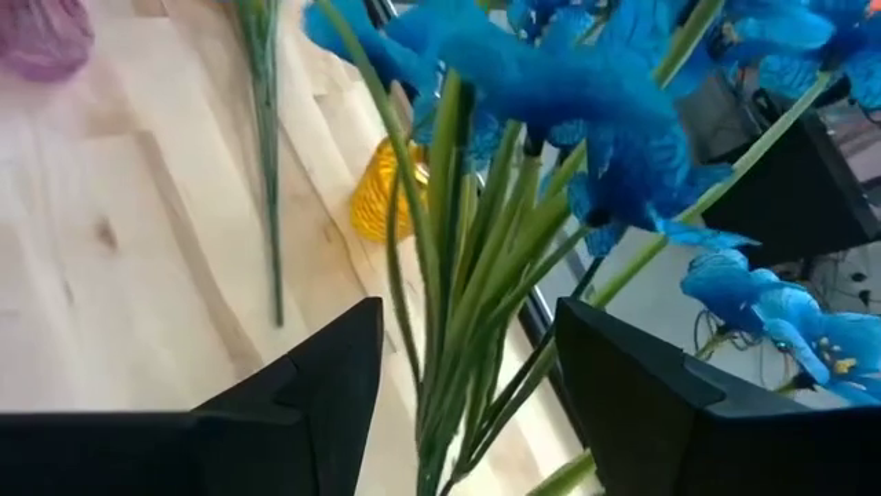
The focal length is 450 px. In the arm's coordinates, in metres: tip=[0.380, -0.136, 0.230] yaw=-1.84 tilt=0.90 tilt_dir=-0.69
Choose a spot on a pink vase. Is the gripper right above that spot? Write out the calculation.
Pink vase: pixel (47, 35)
Where the gripper would land: (466, 326)
Offset right in the image ≈ -0.181 m
Offset up in the image ≈ 0.193 m
Image right, in the arm's axes = (cos(yaw), sin(yaw)) = (cos(-1.84), sin(-1.84)) = (-0.266, -0.964)
Image up, in the arm's axes = (-sin(yaw), cos(yaw)) = (0.964, -0.266)
Move = offset right * image right + offset up * image up = -0.181 * (-0.266, -0.964) + 0.193 * (0.964, -0.266) = (0.234, 0.123) m
New position = tip + move = (0.380, -0.136) + (0.234, 0.123) = (0.614, -0.013) m
Length of the move = sqrt(0.234^2 + 0.123^2) = 0.264 m
Lined up (within 0.02 m)? 0.264 >= 0.02, so no
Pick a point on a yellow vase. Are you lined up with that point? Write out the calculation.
Yellow vase: pixel (372, 197)
Where the gripper would land: (466, 326)
Offset right in the image ≈ 0.029 m, after correcting for the viewing angle (in raw pixels, the point is left of the landing spot)
Offset up in the image ≈ 0.143 m
Image right, in the arm's axes = (cos(yaw), sin(yaw)) = (cos(-1.84), sin(-1.84)) = (-0.266, -0.964)
Image up, in the arm's axes = (-sin(yaw), cos(yaw)) = (0.964, -0.266)
Move = offset right * image right + offset up * image up = 0.029 * (-0.266, -0.964) + 0.143 * (0.964, -0.266) = (0.130, -0.066) m
New position = tip + move = (0.380, -0.136) + (0.130, -0.066) = (0.510, -0.202) m
Length of the move = sqrt(0.130^2 + (-0.066)^2) = 0.146 m
Lined up (within 0.02 m)? 0.146 >= 0.02, so no
